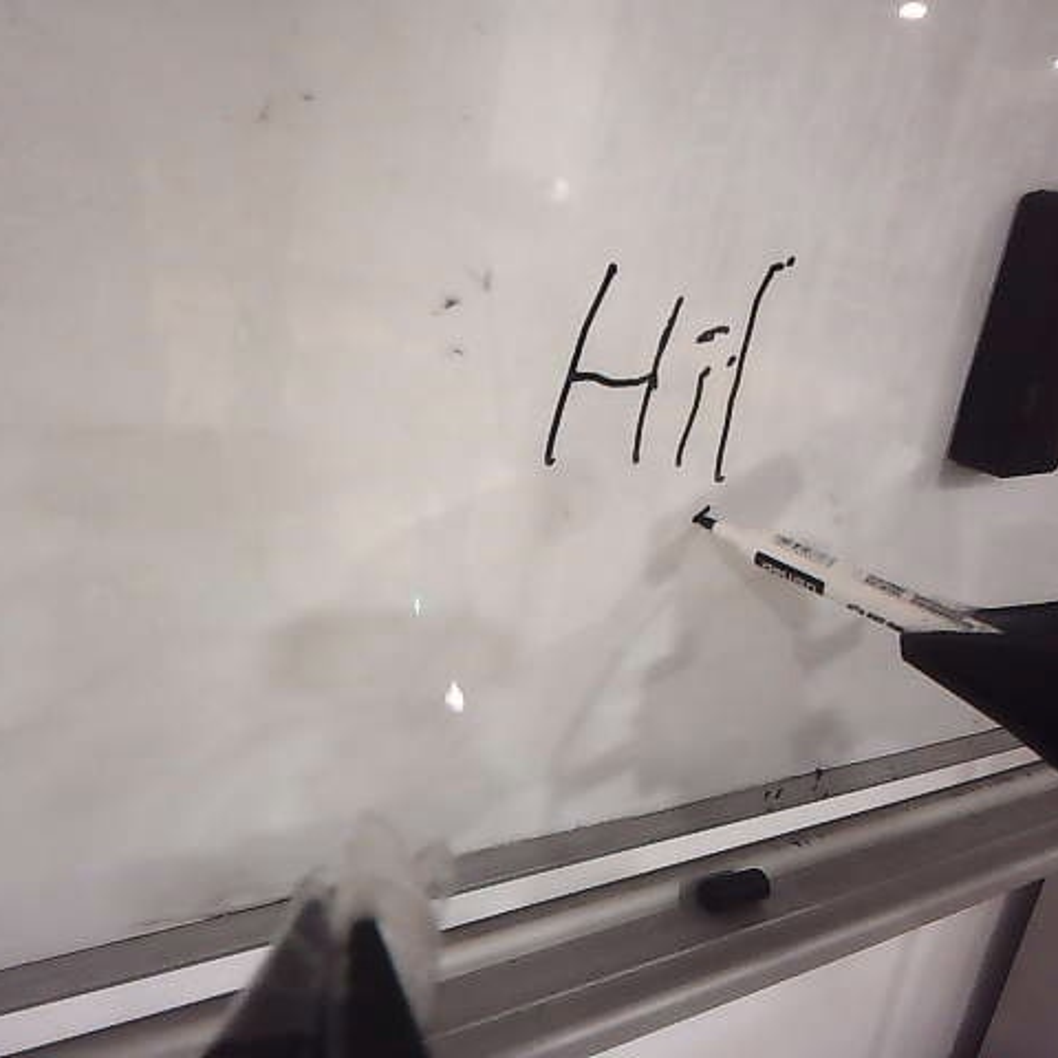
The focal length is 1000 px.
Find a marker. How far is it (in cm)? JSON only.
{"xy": [834, 576], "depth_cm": 38.1}
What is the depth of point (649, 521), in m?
0.402
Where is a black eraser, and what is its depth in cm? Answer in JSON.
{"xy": [1034, 331], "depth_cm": 45.1}
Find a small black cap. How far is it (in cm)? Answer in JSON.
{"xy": [728, 891], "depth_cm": 47.7}
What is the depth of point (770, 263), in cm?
38.2
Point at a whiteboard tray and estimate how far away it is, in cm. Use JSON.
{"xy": [587, 955], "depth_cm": 43.4}
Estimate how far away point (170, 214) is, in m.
0.270
